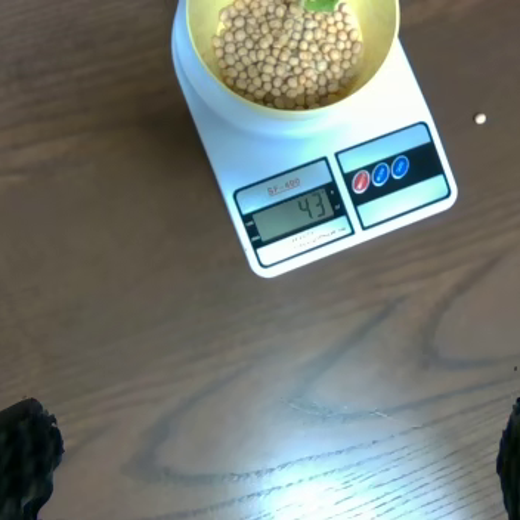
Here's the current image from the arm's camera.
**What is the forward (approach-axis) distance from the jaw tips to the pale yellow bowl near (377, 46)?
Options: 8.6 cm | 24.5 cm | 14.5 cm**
24.5 cm

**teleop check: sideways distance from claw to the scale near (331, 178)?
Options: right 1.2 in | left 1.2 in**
right 1.2 in

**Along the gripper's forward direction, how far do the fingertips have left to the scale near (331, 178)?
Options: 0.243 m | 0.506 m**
0.243 m

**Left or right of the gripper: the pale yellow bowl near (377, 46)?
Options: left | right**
right

